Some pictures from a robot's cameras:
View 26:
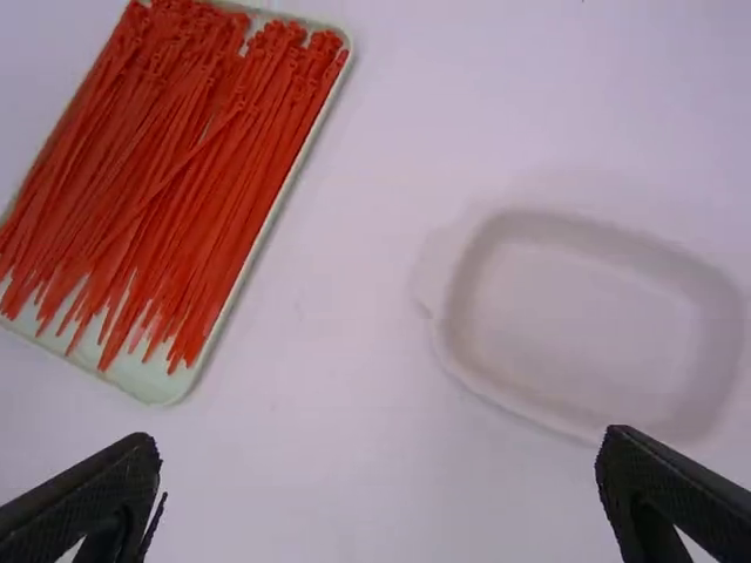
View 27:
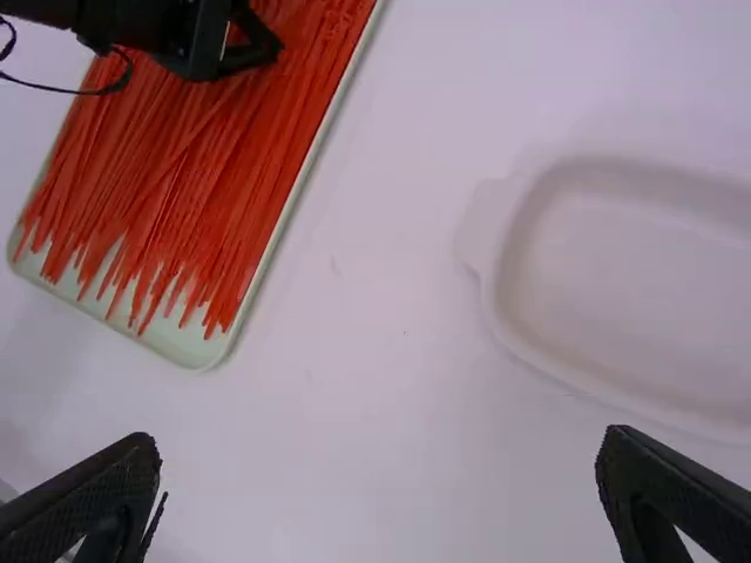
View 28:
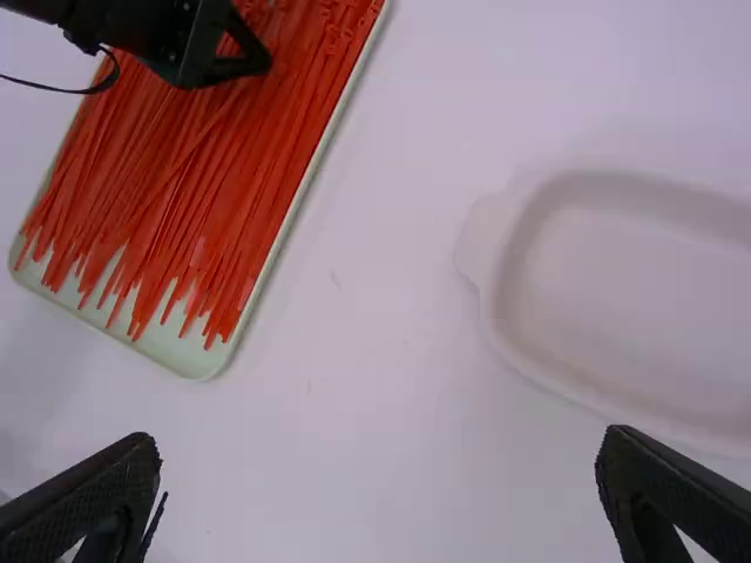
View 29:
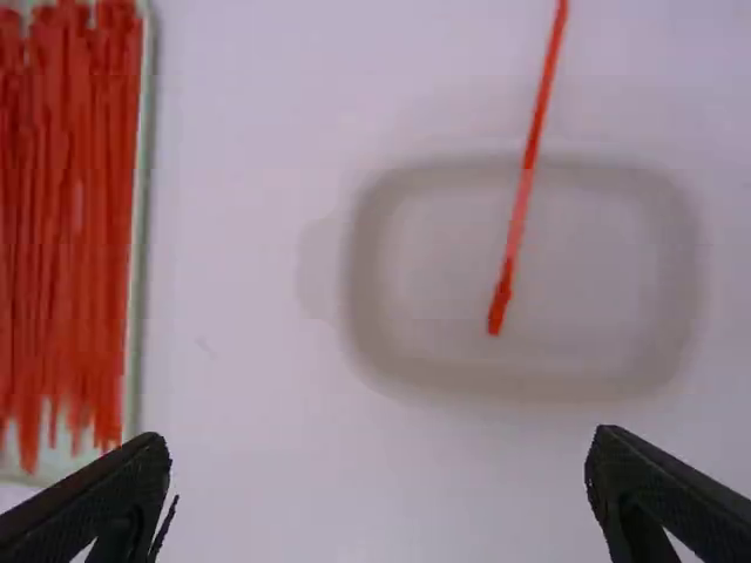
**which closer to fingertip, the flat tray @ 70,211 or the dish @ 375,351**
dish

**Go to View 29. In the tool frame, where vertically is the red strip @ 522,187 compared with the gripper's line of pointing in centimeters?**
0.7 up

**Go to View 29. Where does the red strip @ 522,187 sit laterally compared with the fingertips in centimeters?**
8.5 right

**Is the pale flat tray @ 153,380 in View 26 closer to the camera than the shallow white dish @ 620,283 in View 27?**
no

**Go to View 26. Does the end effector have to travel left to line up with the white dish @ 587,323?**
no

